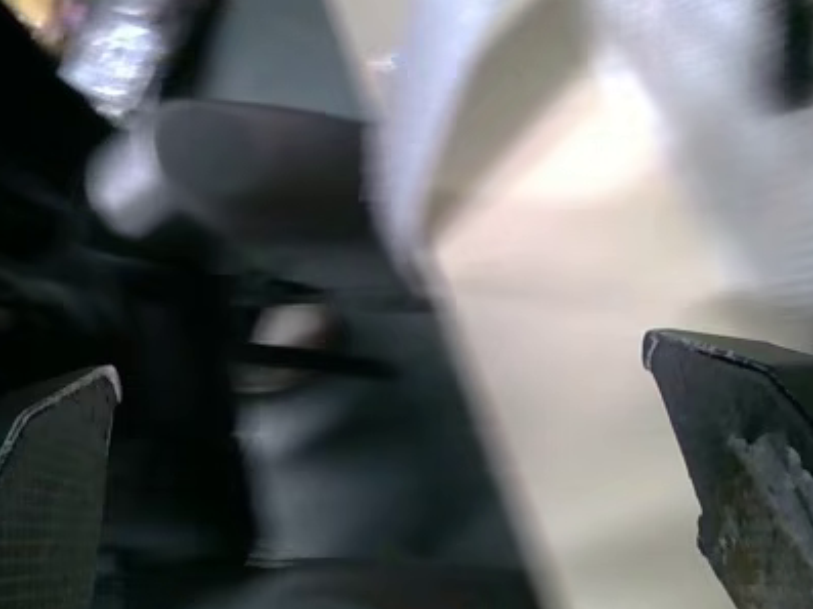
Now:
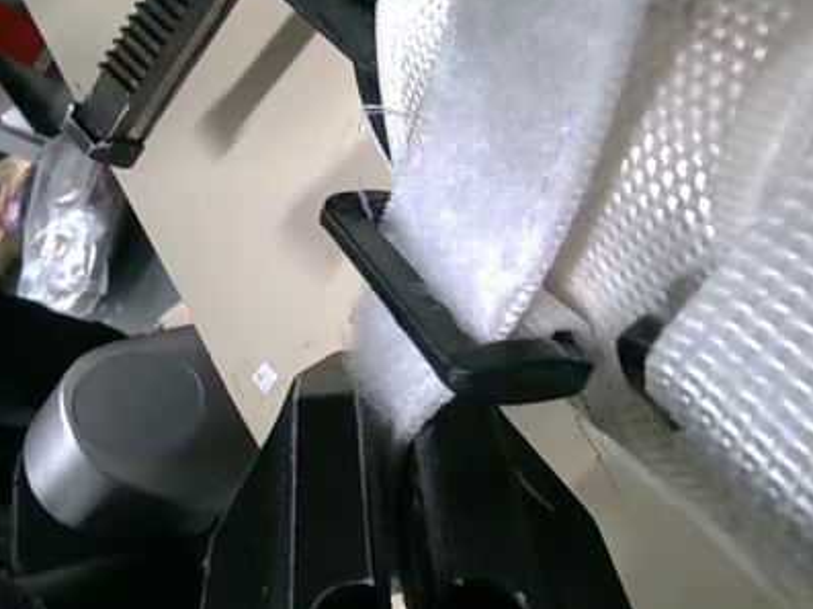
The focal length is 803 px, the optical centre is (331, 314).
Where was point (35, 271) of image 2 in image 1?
[88, 76]
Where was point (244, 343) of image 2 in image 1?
[387, 63]
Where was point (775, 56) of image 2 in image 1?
out of view
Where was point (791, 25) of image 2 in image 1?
out of view
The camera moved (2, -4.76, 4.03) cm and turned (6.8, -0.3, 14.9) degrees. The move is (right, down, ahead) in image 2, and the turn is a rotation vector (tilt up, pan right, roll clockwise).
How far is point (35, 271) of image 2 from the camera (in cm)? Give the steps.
Same point in image 1: (88, 76)
Lens distortion: small
Corrected for the turn = (88, 76) rotated by (-6.8, 0.3, -14.9) degrees = (58, 243)
Disparity in y = 243 - 271 = -28 px
Pixels from centre = 243 - 314 = -71 px
Depth = (focal length * move down - pixels from centre * move ahead) / disparity = (803 * (-4.76) - (-71) * 4.03) / (-28) = (-3822.28 - (-286.13)) / (-28) = -3536.15 / (-28) = 126.3 cm
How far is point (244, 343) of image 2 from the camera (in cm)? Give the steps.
Same point in image 1: (387, 63)
Lens distortion: small
Corrected for the turn = (387, 63) rotated by (-6.8, 0.3, -14.9) degrees = (337, 157)
Disparity in y = 157 - 343 = -186 px
Pixels from centre = 157 - 314 = -157 px
Depth = (focal length * move down - pixels from centre * move ahead) / disparity = (803 * (-4.76) - (-157) * 4.03) / (-186) = (-3822.28 - (-632.71)) / (-186) = -3189.57 / (-186) = 17.1 cm
